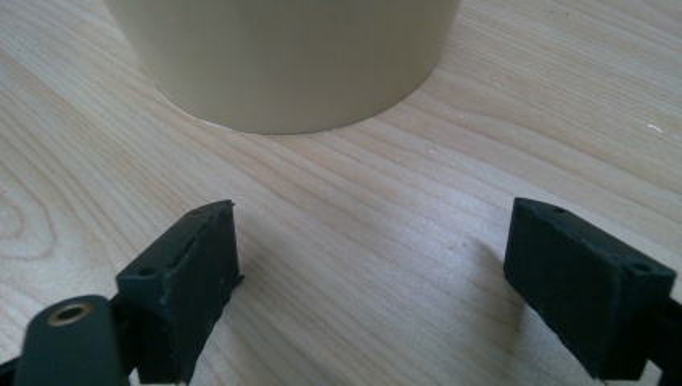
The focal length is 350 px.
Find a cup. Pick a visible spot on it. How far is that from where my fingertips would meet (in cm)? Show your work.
Where the fingertips would meet: at (368, 213), depth: about 11.2 cm
Cup: at (271, 66), depth: about 10.1 cm
Forward = object depth - fingertip depth = 10.1 - 11.2 = -1.1 cm
Right of the fingertips: about -2.9 cm
Down from the fingertips: about -4.3 cm
Total distance = sqrt(forward^2 + right^2 + down^2) = sqrt((-1.1)^2 + (-2.9)^2 + (-4.3)^2) = 5.3 cm
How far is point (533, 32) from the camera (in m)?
0.153
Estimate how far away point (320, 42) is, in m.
0.097
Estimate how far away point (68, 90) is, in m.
0.137
